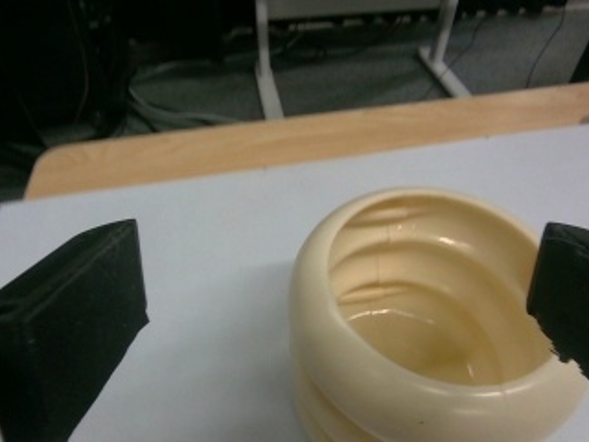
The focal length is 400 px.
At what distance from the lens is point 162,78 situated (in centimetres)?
175.0

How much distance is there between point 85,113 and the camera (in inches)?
52.17

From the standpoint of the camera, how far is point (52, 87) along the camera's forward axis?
1.198 meters

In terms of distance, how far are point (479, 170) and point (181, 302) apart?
0.251 m

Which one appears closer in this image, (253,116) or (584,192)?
(584,192)

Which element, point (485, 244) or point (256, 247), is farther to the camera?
point (256, 247)

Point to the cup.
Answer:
[422, 312]

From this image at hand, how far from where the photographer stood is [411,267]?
0.609 ft

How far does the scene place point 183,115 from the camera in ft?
5.085

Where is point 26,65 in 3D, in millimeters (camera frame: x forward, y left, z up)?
(1128, 756, 439)

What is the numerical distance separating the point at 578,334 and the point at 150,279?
23.3 cm

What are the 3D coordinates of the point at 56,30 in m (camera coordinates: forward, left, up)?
(1.103, 0.658, 0.526)

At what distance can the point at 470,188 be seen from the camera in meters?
0.309

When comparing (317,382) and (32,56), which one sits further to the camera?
(32,56)

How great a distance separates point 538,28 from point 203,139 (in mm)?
2310

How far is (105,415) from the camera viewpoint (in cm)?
20.0

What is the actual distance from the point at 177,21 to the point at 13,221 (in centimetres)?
154.8

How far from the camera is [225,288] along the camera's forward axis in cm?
25.1
